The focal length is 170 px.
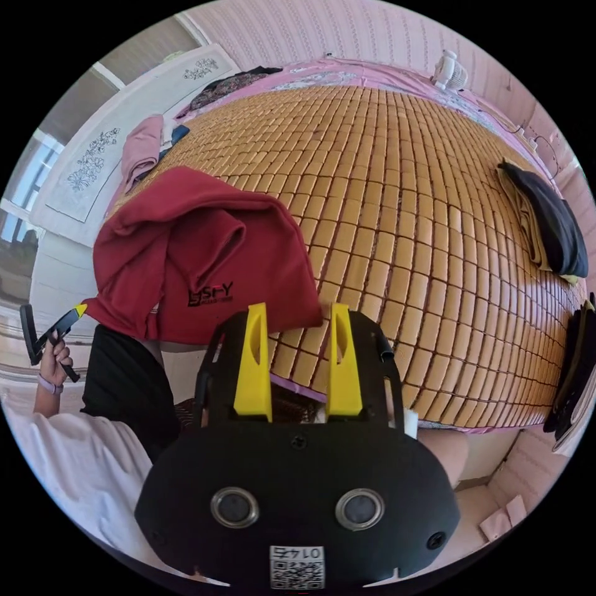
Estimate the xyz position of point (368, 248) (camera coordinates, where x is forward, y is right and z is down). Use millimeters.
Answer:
(174, 75, -54)

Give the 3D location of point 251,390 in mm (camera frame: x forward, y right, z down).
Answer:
(63, -19, 37)

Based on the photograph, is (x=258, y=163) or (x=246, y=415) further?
(x=258, y=163)

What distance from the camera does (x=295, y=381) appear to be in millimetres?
168

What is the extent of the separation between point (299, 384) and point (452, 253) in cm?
22.5

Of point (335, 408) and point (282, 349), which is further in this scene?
point (282, 349)

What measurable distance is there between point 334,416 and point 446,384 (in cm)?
16.5

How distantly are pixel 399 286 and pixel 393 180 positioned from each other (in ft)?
0.486

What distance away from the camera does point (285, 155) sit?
9.33 inches

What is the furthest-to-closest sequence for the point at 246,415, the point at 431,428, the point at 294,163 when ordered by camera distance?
the point at 294,163 → the point at 431,428 → the point at 246,415

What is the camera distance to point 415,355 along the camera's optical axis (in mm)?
143

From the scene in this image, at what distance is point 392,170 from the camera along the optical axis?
0.187 m

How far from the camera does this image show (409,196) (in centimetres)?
17.3

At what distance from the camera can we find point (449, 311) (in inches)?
5.57

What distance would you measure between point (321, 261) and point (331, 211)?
0.225 feet

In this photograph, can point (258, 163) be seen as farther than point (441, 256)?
Yes

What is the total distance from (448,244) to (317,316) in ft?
0.579

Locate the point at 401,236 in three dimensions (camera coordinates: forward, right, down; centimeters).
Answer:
(16.8, 11.5, -6.9)

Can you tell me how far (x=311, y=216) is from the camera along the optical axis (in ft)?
0.652

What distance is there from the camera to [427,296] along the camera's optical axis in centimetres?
15.0

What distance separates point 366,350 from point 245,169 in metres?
0.324

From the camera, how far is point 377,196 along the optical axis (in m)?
0.184

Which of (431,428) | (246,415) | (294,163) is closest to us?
(246,415)
